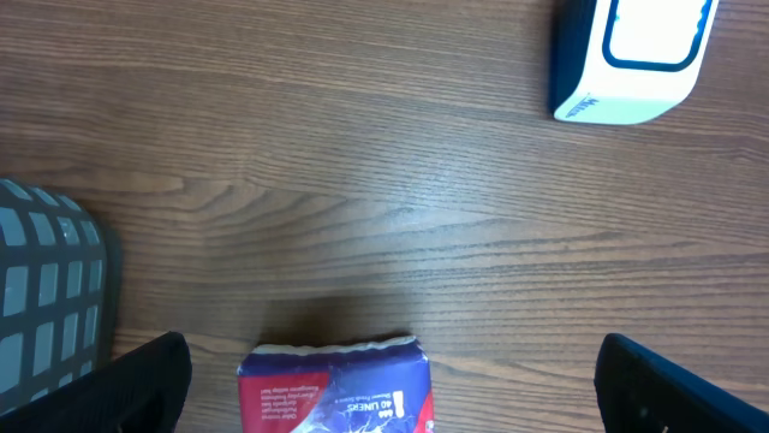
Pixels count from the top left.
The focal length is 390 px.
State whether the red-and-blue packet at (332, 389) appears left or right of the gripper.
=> left
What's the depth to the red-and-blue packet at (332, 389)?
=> around 25.0 cm
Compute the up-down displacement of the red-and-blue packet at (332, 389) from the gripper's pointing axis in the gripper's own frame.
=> down: 13.7 cm
